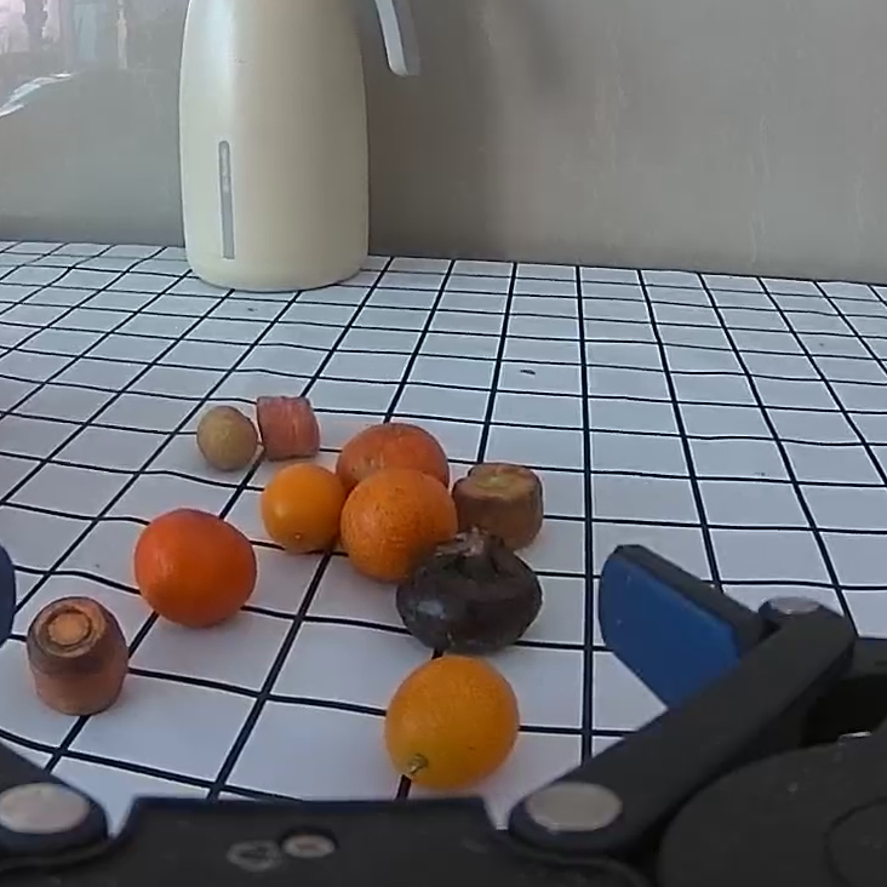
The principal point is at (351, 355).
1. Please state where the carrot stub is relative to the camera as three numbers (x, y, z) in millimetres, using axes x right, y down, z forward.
(-67, 89, 240)
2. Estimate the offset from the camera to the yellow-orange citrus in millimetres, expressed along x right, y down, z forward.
(33, 94, 209)
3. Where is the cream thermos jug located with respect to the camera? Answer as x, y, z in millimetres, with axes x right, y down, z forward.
(-26, -161, 586)
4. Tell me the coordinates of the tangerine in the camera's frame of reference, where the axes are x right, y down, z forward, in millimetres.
(-38, 71, 280)
